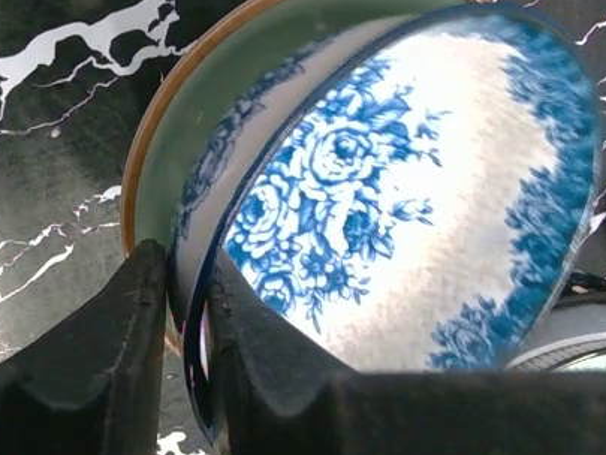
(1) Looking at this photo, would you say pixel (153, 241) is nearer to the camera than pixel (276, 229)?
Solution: Yep.
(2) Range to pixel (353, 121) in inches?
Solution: 6.5 inches.
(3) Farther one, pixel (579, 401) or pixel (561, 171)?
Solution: Pixel (561, 171).
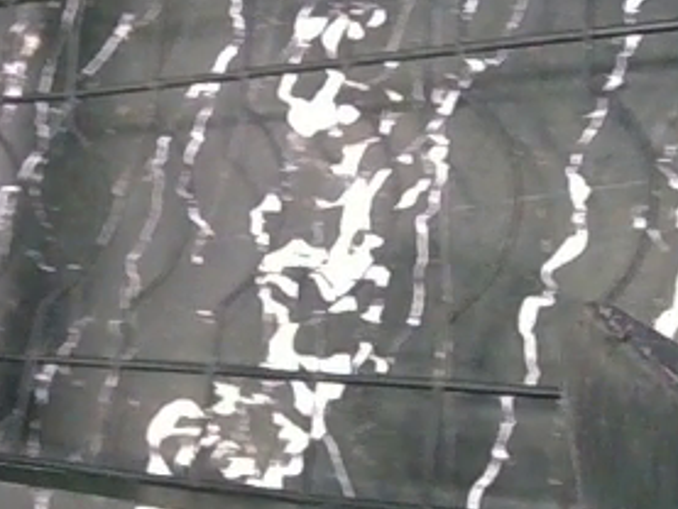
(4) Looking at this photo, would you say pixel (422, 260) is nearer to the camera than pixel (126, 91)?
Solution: Yep.
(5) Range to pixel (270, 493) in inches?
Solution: 12.6 inches.
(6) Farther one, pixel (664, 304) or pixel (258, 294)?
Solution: Pixel (258, 294).
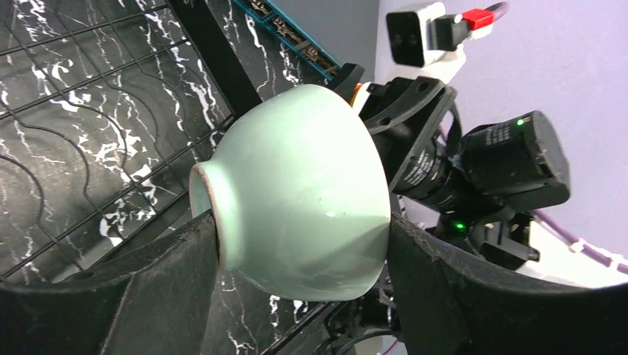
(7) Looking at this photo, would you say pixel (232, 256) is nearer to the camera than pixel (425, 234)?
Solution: Nope.
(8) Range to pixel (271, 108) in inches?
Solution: 5.6 inches.
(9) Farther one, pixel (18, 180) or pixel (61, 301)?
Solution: Pixel (18, 180).
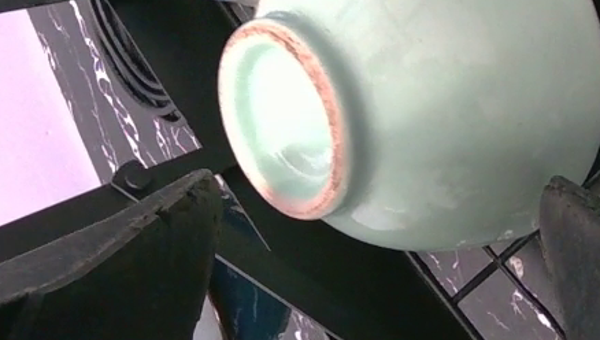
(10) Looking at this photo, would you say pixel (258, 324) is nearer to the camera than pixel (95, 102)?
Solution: Yep.
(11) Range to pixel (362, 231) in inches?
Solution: 6.1 inches.
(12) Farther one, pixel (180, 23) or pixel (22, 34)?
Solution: Pixel (22, 34).
